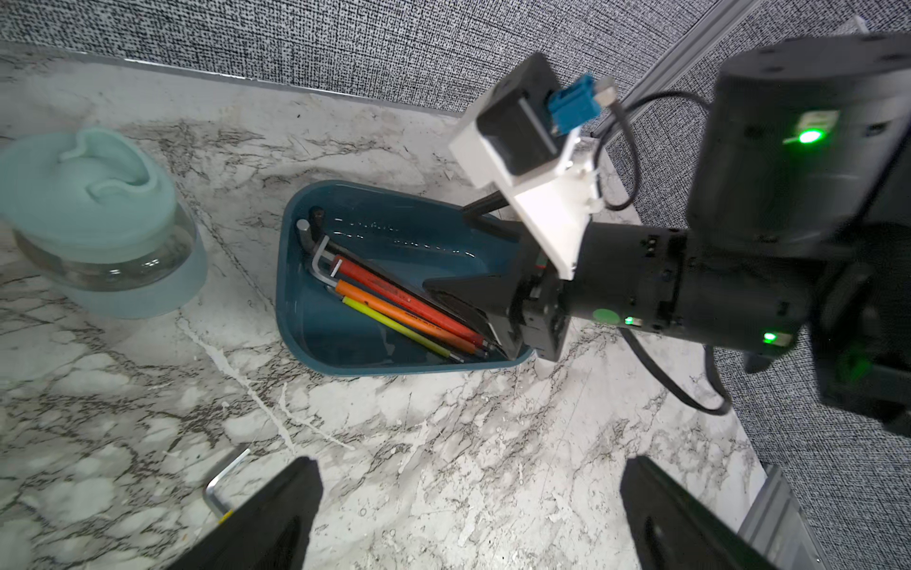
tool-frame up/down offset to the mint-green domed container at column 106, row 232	3.9 centimetres up.
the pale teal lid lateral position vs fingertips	19.0 centimetres left.
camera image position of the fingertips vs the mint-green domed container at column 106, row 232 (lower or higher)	Lower.
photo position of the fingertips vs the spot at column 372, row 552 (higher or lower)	Higher.
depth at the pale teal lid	16.0 centimetres.
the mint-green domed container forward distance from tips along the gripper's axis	9.6 centimetres.
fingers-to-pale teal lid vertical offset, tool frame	5.6 centimetres up.
